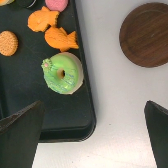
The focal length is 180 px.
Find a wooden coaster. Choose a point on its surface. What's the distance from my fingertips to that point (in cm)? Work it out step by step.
Where the fingertips would meet: pixel (94, 104), depth ≈ 14.9 cm
Wooden coaster: pixel (152, 34), depth ≈ 24.7 cm
Forward = object depth − fingertip depth = 24.7 − 14.9 = 9.8 cm
Right of the fingertips ≈ 8.0 cm
Down from the fingertips ≈ -8.6 cm
Straight-line distance = √(forward² + right² + down²) = √(9.8² + 8.0² + (-8.6)²) = 15.3 cm
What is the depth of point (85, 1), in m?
0.287
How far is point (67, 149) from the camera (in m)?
0.325
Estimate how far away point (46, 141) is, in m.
0.313
